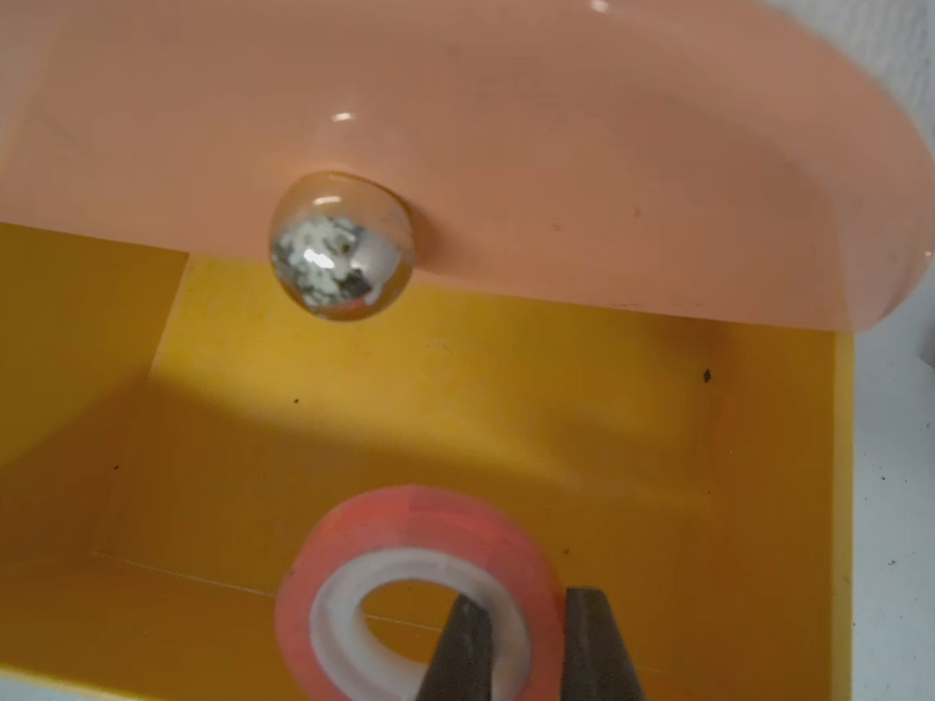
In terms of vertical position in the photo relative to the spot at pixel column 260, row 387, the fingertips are further down.
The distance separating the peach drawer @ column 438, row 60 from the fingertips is 85 mm.
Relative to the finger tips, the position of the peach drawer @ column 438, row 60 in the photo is higher.
